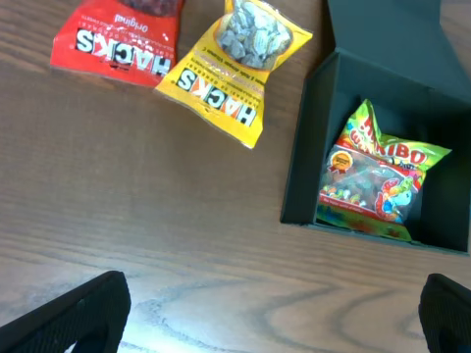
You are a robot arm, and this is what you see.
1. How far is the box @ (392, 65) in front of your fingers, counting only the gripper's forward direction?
Approx. 29.6 cm
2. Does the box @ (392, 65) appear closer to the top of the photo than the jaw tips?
Yes
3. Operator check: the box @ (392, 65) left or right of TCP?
Right
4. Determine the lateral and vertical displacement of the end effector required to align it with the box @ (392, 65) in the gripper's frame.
Right 13.2 cm and up 2.9 cm
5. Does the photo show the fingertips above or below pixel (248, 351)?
Above
